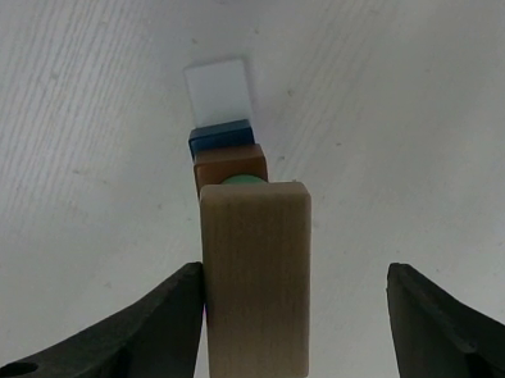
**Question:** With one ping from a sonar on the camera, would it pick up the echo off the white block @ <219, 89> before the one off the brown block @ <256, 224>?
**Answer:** No

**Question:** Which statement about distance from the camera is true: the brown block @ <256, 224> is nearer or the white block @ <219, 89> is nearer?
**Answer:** The brown block is nearer

